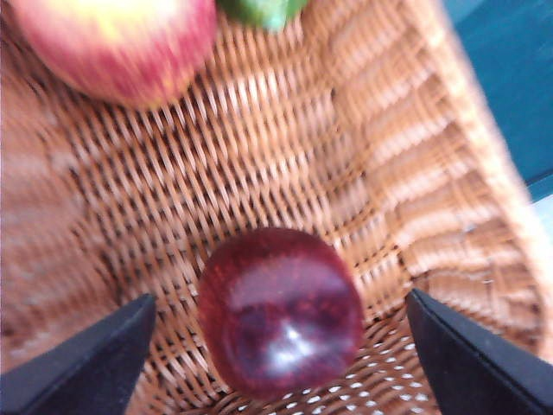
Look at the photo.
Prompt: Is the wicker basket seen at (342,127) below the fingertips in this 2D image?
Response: No.

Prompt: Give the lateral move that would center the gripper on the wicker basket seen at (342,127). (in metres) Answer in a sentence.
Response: The lateral move that lines the hand up with the wicker basket seen at (342,127) is 0.029 m right.

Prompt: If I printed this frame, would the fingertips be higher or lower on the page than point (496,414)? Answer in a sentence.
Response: The fingertips are higher in the frame.

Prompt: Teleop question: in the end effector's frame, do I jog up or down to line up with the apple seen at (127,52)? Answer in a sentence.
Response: In the tool frame, pointing straight at the apple seen at (127,52) requires the gripper to move up.

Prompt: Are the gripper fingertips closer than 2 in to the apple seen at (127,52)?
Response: no

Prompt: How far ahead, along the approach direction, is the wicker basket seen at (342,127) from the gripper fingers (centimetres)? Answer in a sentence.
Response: The forward distance from the fingertips along the gripper's pointing direction to the wicker basket seen at (342,127) is 9.7 cm.

